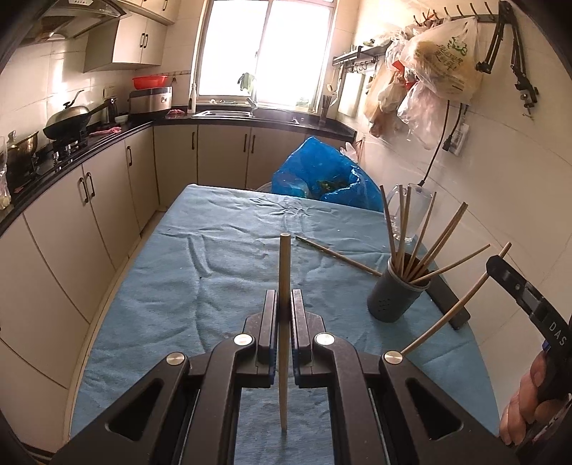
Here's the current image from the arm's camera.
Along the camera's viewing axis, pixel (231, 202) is 55 centimeters out.
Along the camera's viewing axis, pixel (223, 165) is 147 centimeters out.
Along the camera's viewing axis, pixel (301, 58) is 147 centimeters out.
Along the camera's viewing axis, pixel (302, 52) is 143 centimeters out.
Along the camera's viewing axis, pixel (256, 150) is 142 centimeters out.
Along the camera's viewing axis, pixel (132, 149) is 103 centimeters out.
